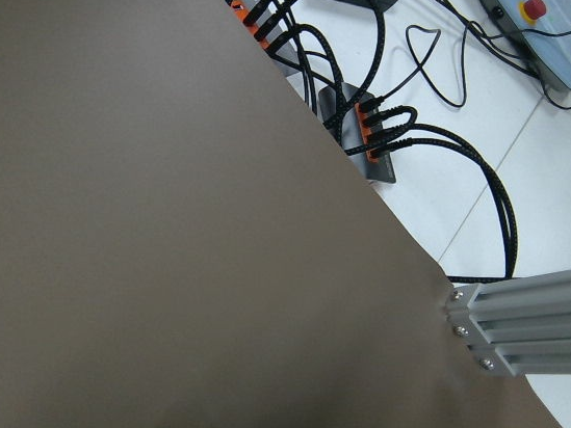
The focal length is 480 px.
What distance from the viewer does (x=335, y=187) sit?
35.5 centimetres

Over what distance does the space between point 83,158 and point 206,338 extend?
0.401ft

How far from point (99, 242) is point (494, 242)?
1.501 ft

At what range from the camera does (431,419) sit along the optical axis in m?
0.343

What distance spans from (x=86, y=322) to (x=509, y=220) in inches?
13.59

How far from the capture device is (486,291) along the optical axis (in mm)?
355

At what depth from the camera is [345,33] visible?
50.5 centimetres

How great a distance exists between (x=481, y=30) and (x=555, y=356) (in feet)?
1.610

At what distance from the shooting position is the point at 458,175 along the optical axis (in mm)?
559

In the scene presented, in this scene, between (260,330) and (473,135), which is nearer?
(260,330)

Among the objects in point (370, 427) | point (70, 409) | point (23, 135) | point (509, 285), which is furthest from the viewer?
point (509, 285)

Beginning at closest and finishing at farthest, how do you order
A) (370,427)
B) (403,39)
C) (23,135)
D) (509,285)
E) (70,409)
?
(70,409), (23,135), (370,427), (509,285), (403,39)

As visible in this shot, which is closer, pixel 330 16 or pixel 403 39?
pixel 330 16

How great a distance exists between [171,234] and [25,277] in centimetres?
7.9

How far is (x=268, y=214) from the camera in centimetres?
31.9

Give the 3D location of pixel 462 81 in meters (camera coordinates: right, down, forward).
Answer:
(0.221, -0.166, 0.614)

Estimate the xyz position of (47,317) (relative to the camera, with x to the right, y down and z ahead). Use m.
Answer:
(-0.117, 0.051, 0.235)

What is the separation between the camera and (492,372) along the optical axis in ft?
1.231

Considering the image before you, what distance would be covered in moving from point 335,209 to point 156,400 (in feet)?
0.574

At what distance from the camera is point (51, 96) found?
0.870ft

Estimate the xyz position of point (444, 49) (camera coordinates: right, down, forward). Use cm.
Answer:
(19.9, -20.6, 61.2)

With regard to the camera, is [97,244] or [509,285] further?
[509,285]

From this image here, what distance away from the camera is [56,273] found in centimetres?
24.2
